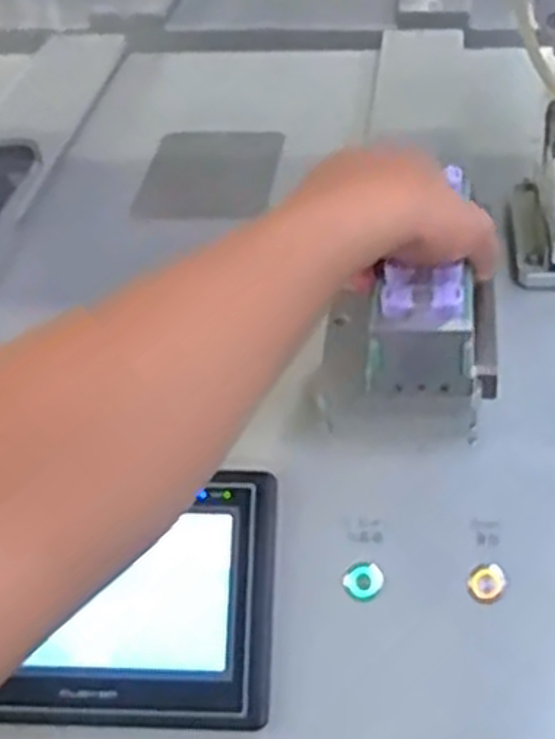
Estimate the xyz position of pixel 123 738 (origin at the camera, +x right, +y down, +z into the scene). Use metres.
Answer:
(-0.086, 0.207, 0.540)

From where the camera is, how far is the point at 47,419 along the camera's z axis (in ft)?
1.155

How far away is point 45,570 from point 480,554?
269 millimetres

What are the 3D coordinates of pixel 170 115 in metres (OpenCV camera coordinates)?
(-0.095, -0.231, 0.930)

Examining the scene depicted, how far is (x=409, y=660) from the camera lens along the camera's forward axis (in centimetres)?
52.2

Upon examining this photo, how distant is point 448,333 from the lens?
0.501m

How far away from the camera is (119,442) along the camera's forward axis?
360mm

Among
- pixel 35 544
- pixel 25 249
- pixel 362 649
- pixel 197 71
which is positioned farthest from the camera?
pixel 197 71

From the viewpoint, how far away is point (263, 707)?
0.528 metres

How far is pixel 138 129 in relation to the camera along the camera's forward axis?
90.6 centimetres

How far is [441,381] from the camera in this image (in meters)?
0.521

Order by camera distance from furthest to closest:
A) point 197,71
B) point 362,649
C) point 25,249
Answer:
point 197,71
point 25,249
point 362,649

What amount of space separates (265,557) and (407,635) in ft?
0.300

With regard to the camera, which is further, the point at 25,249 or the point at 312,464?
the point at 25,249

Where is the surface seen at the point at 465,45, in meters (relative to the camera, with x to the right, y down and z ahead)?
(0.191, -0.324, 0.991)

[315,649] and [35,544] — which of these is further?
[315,649]

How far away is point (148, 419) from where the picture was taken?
1.209ft

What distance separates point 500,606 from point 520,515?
52mm

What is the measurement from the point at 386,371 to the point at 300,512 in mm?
94

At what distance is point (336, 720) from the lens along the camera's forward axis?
521 mm

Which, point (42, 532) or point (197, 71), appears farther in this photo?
point (197, 71)

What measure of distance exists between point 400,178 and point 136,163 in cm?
44.0

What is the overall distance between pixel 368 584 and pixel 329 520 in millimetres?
42
